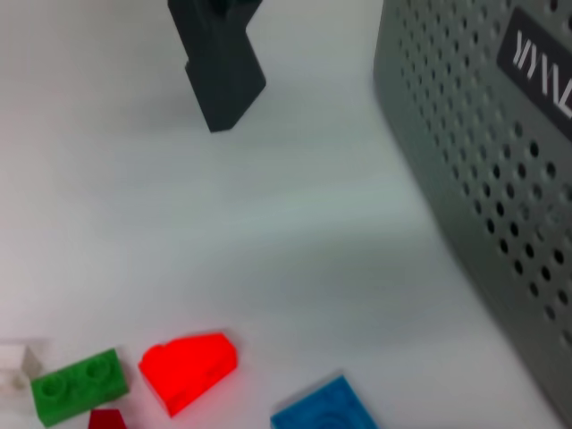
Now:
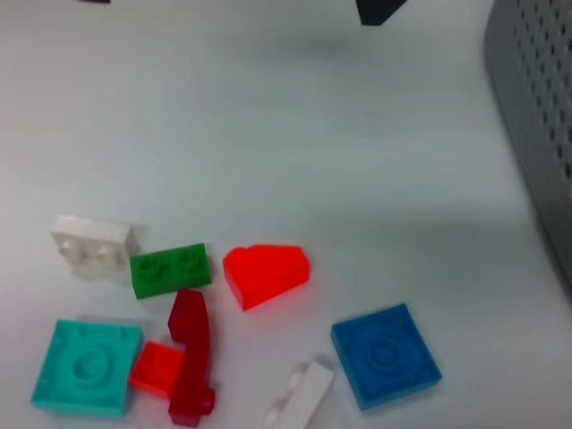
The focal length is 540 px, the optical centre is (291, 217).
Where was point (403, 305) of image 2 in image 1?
[342, 377]
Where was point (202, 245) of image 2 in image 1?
[112, 350]
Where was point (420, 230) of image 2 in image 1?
[346, 286]
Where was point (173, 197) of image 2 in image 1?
[74, 298]
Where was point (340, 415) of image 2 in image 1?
out of view
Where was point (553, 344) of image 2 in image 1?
[497, 385]
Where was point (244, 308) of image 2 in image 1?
[170, 415]
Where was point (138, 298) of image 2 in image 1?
[46, 425]
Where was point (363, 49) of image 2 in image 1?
[258, 104]
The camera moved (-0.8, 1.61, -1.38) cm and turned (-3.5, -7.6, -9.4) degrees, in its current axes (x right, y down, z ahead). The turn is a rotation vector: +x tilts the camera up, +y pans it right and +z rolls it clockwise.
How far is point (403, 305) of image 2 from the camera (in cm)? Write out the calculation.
In image 1: (342, 377)
Lens distortion: small
Corrected for the turn = (342, 377) rotated by (3.5, 7.6, 9.4) degrees = (389, 356)
Parallax in y = 356 − 305 = 51 px
Pixels from centre = 356 − 217 = 139 px
Depth = (focal length × move down − pixels from centre × move ahead) / parallax = (540 × 1.61 − 139 × (-1.38)) / 51 = (869.4 − (-191.82)) / 51 = 1061.22 / 51 = 20.8 cm
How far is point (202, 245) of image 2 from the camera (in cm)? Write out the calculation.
In image 1: (112, 350)
Lens distortion: small
Corrected for the turn = (112, 350) rotated by (3.5, 7.6, 9.4) degrees = (174, 288)
Parallax in y = 288 − 245 = 43 px
Pixels from centre = 288 − 217 = 71 px
Depth = (focal length × move down − pixels from centre × move ahead) / parallax = (540 × 1.61 − 71 × (-1.38)) / 43 = (869.4 − (-97.98)) / 43 = 967.38 / 43 = 22.5 cm
